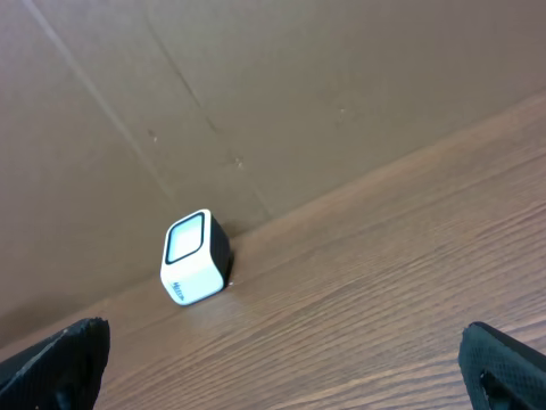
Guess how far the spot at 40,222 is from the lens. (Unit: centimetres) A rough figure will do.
around 73 cm

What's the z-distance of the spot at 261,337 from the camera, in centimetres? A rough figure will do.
around 41 cm

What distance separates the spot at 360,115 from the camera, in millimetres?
around 571 mm

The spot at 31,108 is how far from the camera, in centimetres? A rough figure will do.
around 62 cm

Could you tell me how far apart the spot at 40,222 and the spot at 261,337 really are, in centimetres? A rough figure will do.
around 56 cm

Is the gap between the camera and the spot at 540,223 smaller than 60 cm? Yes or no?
yes

